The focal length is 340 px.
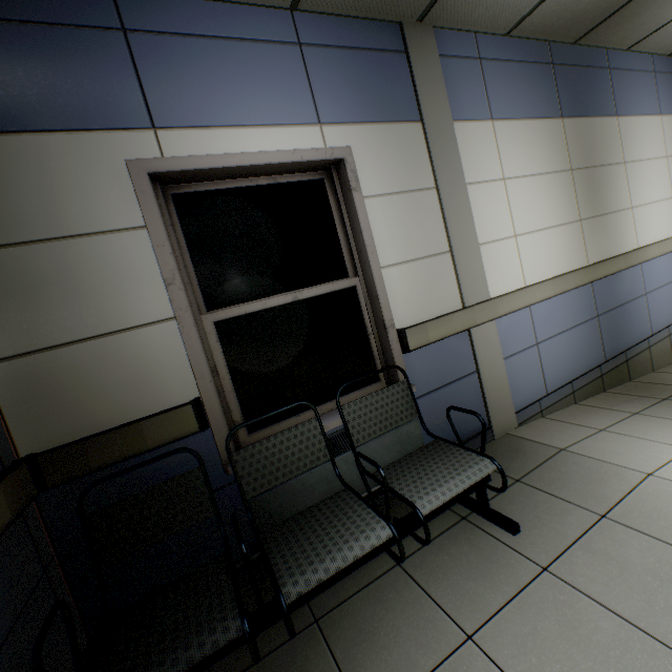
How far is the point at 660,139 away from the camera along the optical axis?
4094 mm

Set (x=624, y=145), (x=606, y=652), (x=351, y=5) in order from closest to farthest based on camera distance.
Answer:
(x=606, y=652) < (x=351, y=5) < (x=624, y=145)

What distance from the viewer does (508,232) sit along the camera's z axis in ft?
9.69

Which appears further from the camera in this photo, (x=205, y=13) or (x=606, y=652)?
(x=205, y=13)

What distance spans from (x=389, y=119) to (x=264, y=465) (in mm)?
2481

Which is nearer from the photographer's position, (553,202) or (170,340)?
(170,340)

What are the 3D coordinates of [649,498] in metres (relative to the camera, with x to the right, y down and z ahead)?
(1.70, 0.88, 1.82)

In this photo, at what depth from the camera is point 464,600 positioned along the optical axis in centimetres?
154

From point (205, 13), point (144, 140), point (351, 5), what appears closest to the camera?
point (144, 140)

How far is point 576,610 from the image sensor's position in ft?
4.51

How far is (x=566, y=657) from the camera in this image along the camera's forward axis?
123 centimetres

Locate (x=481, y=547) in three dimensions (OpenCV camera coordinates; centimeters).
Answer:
(78, 113, 180)

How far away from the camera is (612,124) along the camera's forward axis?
12.0ft

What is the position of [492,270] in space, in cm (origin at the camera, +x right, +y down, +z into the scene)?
(134, -56, 287)

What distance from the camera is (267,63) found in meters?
2.06

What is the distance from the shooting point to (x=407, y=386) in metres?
2.24

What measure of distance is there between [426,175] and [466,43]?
1251mm

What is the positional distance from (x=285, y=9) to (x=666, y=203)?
4.84 metres

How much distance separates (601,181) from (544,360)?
2098 millimetres

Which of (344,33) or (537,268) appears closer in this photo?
(344,33)

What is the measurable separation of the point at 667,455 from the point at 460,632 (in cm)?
184

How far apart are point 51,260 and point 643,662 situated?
114 inches

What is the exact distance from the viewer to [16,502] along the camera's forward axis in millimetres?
1354
